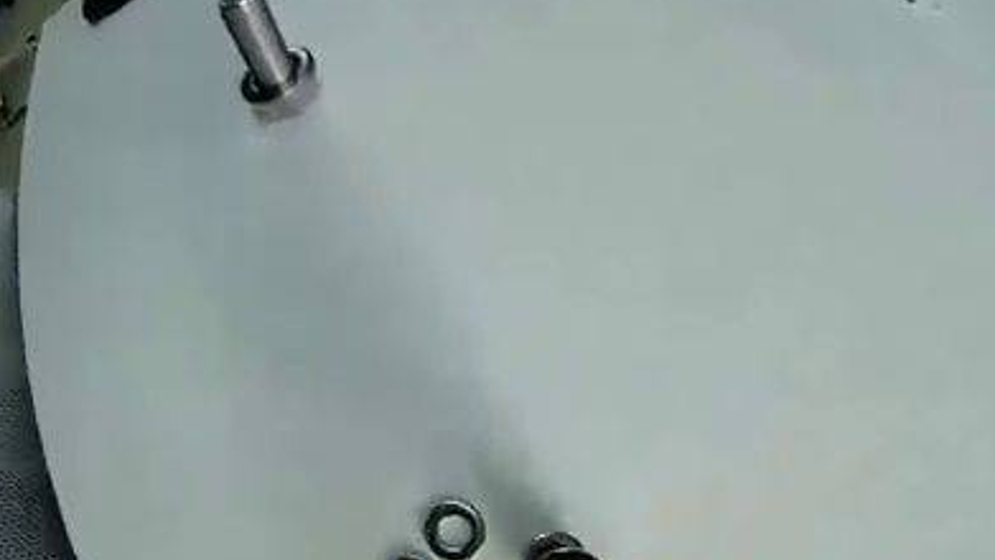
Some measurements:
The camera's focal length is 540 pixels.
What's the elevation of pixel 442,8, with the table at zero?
0.0 centimetres.
